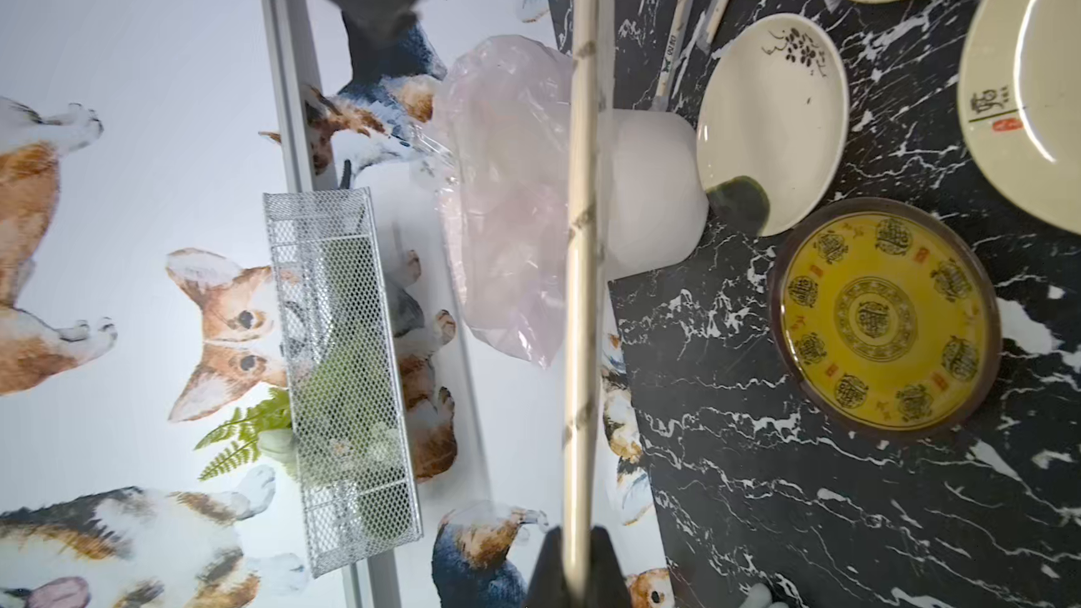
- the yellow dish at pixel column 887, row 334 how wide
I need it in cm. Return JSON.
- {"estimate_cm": 14.3}
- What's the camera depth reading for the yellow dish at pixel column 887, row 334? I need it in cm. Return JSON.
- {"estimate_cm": 27.6}
